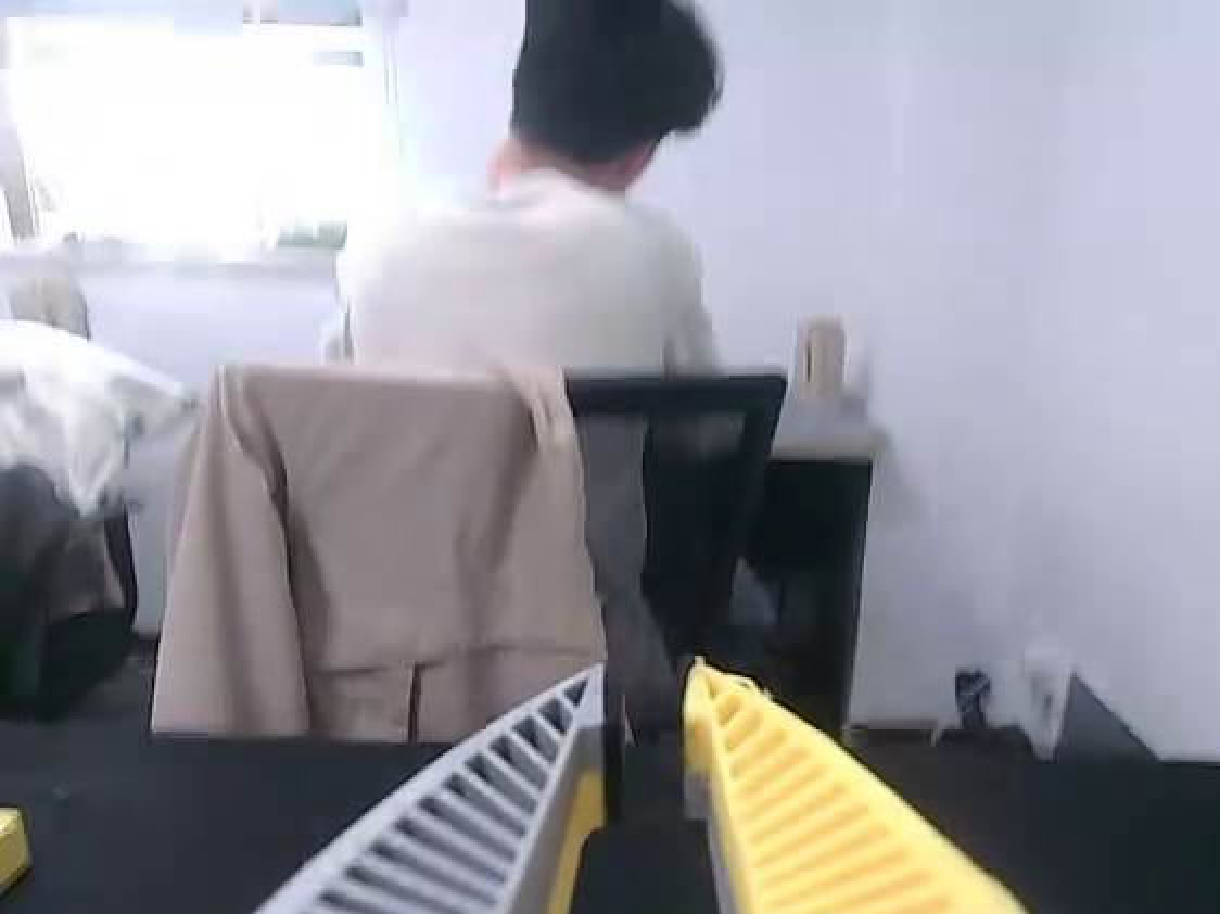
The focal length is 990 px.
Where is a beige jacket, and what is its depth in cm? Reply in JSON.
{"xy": [383, 574], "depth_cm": 78.5}
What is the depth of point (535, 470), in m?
0.80
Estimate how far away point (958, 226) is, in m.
1.80
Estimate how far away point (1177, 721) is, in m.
1.36
